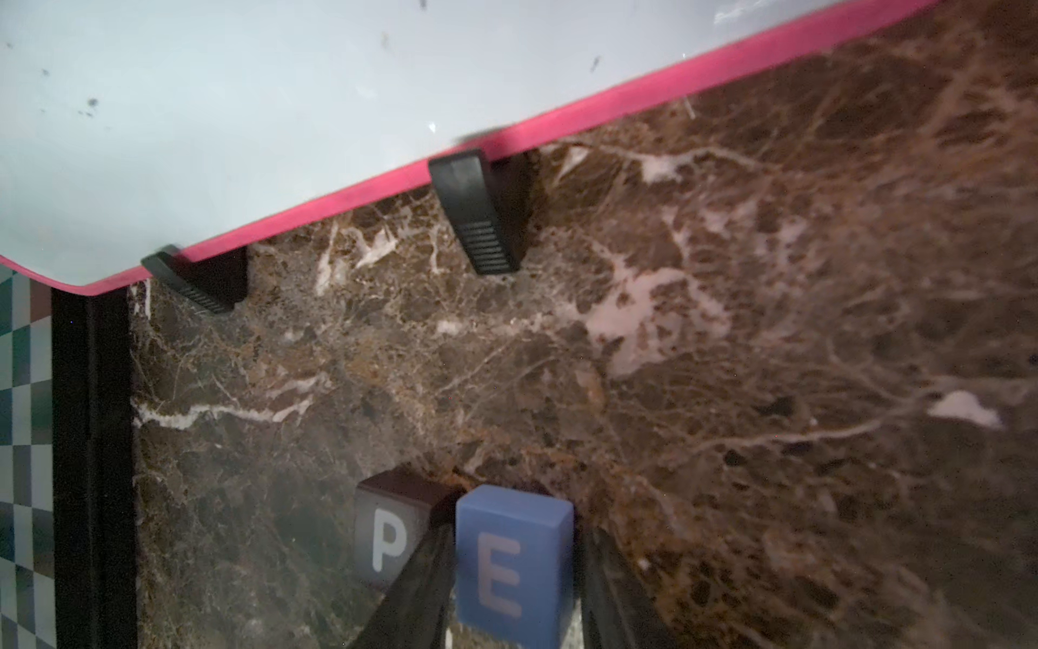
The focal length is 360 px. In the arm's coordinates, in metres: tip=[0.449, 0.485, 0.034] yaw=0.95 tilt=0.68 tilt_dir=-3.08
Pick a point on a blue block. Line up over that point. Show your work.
Blue block: at (513, 589)
Going straight down, the gripper lands at: (515, 541)
Gap right in the image ≈ 0.001 m
Gap up in the image ≈ -0.010 m
Image right, in the arm's axes = (cos(yaw), sin(yaw)) = (cos(0.95), sin(0.95)) = (0.582, 0.813)
Image up, in the arm's axes = (-sin(yaw), cos(yaw)) = (-0.813, 0.582)
Move = gap right × image right + gap up × image up = 0.001 × (0.582, 0.813) + (-0.010) × (-0.813, 0.582) = (0.009, -0.005) m
New position = tip + move = (0.449, 0.485) + (0.009, -0.005) = (0.458, 0.480) m
Length of the move = √(0.009² + (-0.005)²) = 0.010 m
Lined up before the move (within 0.02 m)? 0.010 < 0.02, so yes
